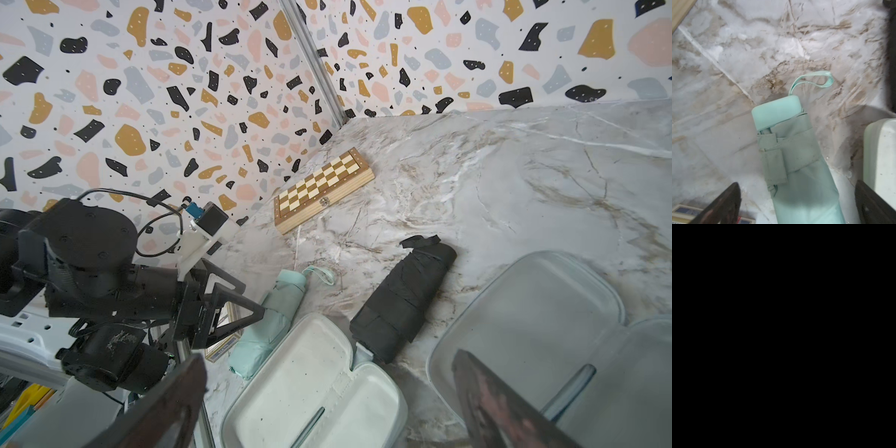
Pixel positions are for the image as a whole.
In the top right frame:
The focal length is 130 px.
**Question:** Still short of the mint green umbrella @ <796, 155> after the jaws advance 0.6 in straight ahead?
[A] No
[B] Yes
**Answer:** B

